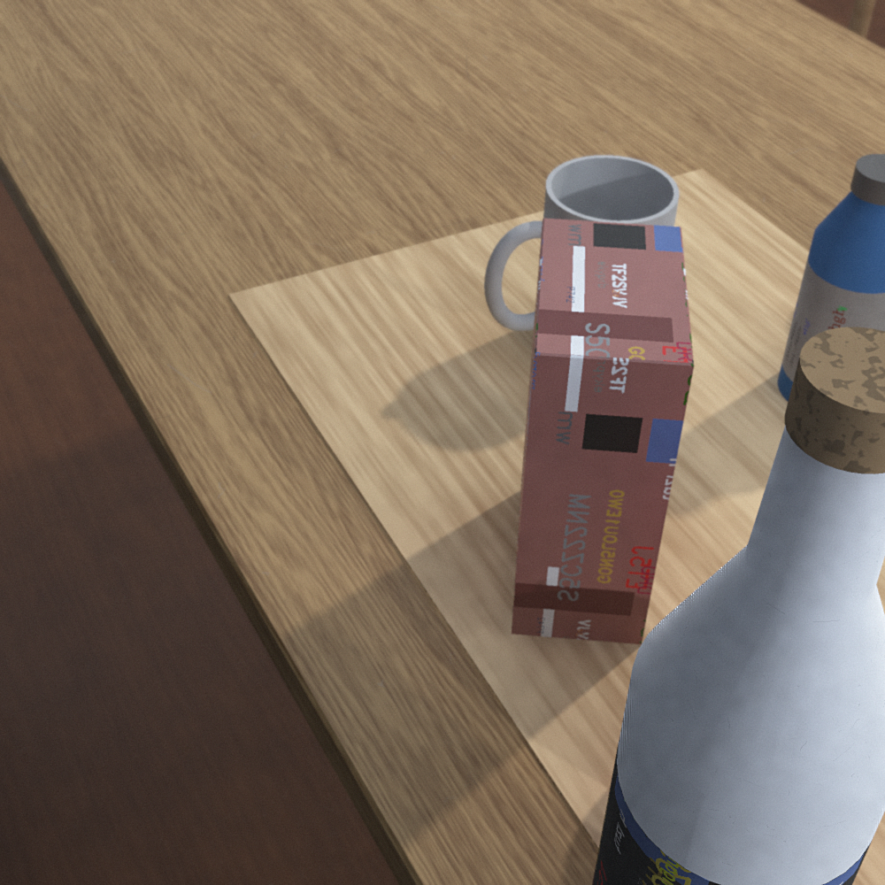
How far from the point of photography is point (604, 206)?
75.5 cm

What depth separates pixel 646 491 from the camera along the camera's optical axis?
536 mm

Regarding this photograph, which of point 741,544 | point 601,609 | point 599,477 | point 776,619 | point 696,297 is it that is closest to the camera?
point 776,619

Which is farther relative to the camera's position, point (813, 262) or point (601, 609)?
point (813, 262)

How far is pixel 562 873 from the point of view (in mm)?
514

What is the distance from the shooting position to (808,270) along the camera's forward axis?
0.691 m

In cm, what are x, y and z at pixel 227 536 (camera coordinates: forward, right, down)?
(65.2, -11.0, 4.8)

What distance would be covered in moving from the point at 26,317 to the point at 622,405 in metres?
1.809

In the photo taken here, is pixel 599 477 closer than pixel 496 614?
Yes

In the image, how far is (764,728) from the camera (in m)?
0.315

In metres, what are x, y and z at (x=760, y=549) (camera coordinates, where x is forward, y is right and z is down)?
(0.305, 0.076, 0.025)

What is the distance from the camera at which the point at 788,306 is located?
31.89 inches

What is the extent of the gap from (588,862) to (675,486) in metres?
0.231

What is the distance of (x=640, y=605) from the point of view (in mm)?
583

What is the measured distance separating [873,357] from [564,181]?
475 millimetres

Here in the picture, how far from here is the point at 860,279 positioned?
26.20 inches

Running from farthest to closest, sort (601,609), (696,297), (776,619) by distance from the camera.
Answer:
(696,297) > (601,609) > (776,619)

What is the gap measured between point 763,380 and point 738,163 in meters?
0.263

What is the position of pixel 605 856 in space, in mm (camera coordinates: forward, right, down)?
(396, 51, 129)

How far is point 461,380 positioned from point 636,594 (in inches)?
8.45

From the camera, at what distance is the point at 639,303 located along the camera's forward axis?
1.702 ft

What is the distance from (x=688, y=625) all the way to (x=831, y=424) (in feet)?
0.277

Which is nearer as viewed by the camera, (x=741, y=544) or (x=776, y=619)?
(x=776, y=619)
